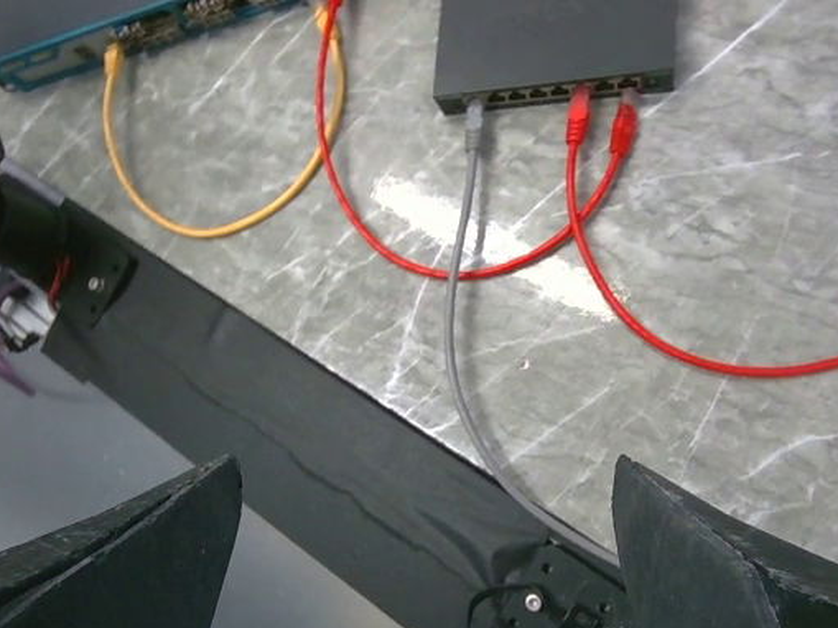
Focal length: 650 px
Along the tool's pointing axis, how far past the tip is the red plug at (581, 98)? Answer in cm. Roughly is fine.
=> I'd say 33cm.
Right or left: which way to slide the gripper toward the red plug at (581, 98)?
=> Right!
